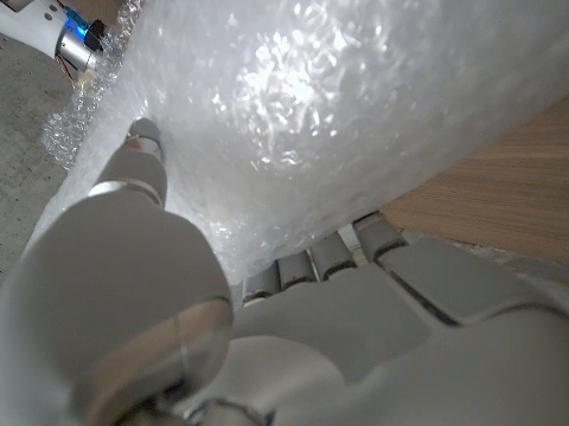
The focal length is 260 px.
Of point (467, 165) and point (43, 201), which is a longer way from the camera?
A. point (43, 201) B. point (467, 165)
A
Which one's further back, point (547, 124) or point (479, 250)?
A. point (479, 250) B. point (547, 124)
A
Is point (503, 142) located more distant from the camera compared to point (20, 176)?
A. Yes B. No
B
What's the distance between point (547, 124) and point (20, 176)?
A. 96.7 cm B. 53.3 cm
A
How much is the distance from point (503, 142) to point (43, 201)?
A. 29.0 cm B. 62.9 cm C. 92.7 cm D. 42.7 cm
C
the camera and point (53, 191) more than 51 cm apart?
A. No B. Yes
B
